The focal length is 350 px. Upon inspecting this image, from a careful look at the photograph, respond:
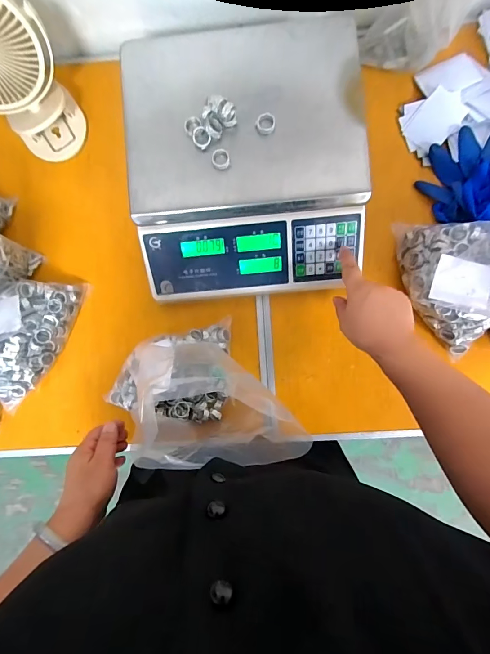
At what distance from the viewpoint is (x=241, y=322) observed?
52.0 centimetres

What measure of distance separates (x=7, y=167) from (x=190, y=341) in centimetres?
39.0

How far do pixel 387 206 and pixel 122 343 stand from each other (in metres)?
0.45

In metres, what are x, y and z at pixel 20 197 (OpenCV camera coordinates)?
(-0.343, -0.198, 0.541)

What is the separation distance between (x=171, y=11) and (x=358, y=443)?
44.34 inches

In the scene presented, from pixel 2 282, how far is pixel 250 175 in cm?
37.1

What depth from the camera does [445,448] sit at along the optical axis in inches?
12.70

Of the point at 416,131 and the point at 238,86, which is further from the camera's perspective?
the point at 416,131

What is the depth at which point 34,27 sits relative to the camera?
1.400 feet

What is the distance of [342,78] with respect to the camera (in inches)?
16.35

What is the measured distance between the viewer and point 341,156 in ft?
1.36

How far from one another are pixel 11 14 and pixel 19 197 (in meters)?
0.22

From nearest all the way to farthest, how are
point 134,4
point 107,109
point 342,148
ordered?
point 342,148 < point 134,4 < point 107,109

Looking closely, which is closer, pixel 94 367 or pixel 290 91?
pixel 290 91

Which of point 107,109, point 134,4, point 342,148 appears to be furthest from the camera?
point 107,109

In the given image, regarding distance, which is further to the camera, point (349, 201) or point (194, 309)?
point (194, 309)

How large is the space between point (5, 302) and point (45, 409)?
16.3 cm

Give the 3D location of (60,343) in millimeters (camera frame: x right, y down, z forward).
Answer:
(-272, 24, 523)

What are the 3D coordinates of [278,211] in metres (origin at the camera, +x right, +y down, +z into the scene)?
(0.040, -0.139, 0.425)

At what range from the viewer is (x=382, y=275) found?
1.683 feet

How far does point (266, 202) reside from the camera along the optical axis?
42.6 cm

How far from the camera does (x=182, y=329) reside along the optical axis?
531mm

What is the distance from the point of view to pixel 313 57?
417 mm
